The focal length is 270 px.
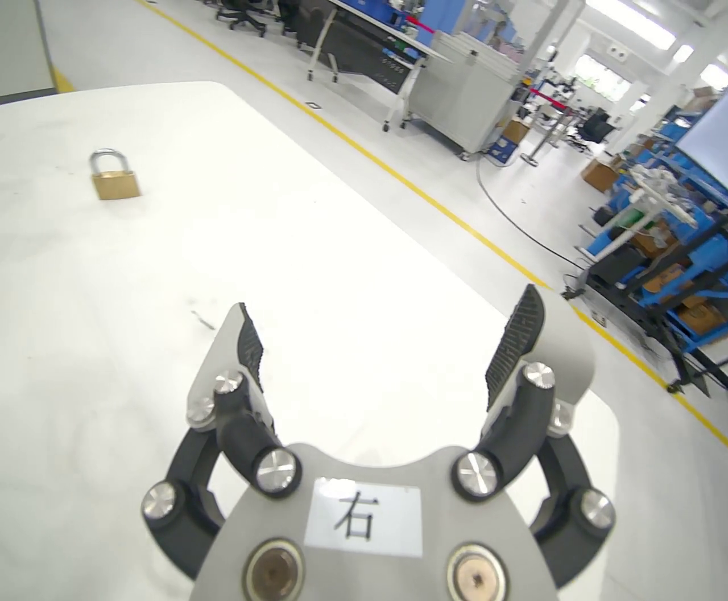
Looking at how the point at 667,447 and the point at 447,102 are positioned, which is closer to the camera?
the point at 667,447

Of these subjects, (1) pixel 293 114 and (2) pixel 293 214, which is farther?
(1) pixel 293 114

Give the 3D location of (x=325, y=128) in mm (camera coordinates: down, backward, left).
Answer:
(-1380, -2288, 416)

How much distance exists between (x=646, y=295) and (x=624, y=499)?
5.201 feet

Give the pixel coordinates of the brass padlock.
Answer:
[116, 181]

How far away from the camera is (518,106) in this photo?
2.93 metres

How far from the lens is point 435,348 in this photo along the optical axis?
35.1 cm

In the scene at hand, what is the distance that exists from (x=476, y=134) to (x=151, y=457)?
340.9cm

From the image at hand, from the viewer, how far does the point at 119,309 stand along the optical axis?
0.25 metres

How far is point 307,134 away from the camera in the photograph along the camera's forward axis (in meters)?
2.12

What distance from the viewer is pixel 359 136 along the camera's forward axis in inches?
95.57

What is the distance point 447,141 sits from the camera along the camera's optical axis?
10.315 ft

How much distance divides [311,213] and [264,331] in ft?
0.70

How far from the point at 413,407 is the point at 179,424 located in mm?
220

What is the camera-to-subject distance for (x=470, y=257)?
1.93 metres

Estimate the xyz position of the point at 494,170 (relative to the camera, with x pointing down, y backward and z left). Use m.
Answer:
(-1.373, -3.111, -1.382)

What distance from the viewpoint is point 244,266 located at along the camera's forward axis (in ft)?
1.06
